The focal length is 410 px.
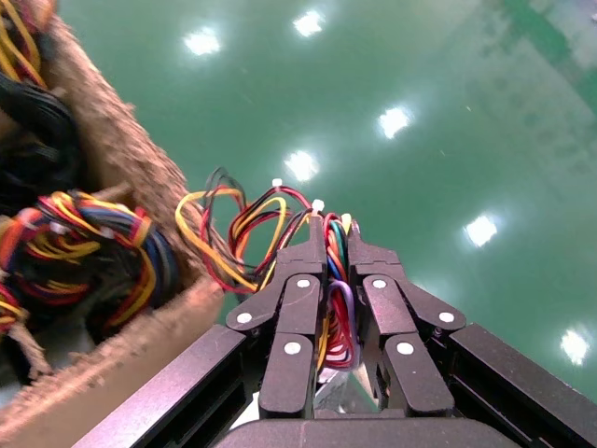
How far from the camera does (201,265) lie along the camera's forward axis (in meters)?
0.259

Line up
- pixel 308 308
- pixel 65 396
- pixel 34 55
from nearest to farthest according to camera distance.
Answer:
pixel 308 308 → pixel 65 396 → pixel 34 55

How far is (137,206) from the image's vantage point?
277 mm

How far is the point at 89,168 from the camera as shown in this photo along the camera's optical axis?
290 millimetres

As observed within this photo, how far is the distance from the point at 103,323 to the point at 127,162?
11.1cm

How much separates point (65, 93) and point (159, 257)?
0.135 meters

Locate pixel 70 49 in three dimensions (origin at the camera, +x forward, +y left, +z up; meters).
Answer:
(0.266, 0.148, 0.113)

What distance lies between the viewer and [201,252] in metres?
0.254

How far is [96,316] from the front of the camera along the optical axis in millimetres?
282

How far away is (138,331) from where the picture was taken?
21.7cm

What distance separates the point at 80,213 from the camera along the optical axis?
0.711 ft

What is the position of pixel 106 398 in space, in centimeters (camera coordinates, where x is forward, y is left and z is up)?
(20.6, 9.7, -8.8)

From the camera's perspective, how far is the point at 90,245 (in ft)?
0.785

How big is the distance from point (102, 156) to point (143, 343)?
138mm

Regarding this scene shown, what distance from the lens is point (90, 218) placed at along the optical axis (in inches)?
8.58

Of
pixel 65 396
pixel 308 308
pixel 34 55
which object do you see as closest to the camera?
pixel 308 308

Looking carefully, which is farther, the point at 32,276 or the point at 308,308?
the point at 32,276

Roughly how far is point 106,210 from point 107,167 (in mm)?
72

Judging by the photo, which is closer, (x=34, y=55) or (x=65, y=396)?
(x=65, y=396)

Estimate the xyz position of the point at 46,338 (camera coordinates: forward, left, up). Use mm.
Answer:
(266, 165, -75)

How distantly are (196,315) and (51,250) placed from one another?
91 millimetres

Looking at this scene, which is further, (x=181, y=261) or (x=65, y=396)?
(x=181, y=261)

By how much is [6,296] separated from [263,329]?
0.177 metres
